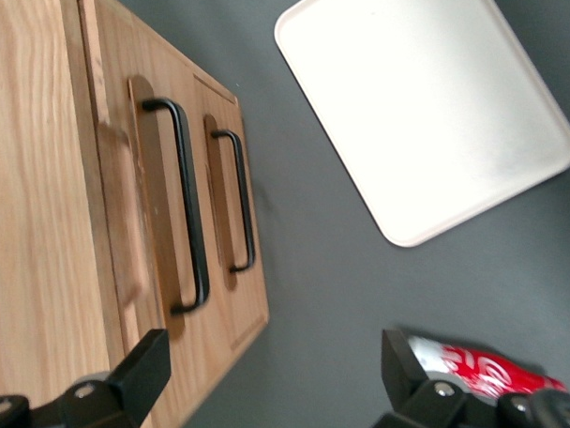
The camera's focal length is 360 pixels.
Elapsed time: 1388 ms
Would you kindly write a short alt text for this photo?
A wooden cabinet with black handles, a pale tray and a red and silver drink container on a grey surface, seen from above a gripper.
Is the point at column 550, row 249 more than 89 centimeters from where the picture was taken? Yes or no?
No
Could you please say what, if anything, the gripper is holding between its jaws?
The gripper's jaws are spread apart, and it doesn't appear to be holding anything between them.
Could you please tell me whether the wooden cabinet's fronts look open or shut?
They look shut.
Work out how far the point at column 17, row 114 is from the camera's viewpoint. Report lengths in centimetres.
The depth is 23.9 centimeters.
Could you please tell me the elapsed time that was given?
The elapsed time given was 1388 ms.
For this image, determine the depth of the point seen at column 220, row 306. Report lengths in centimetres.
The point seen at column 220, row 306 sits about 37.8 centimeters away.
Depth estimate for the point at column 239, row 7, please. Report lengths in centimetres.
About 54.6 centimeters.
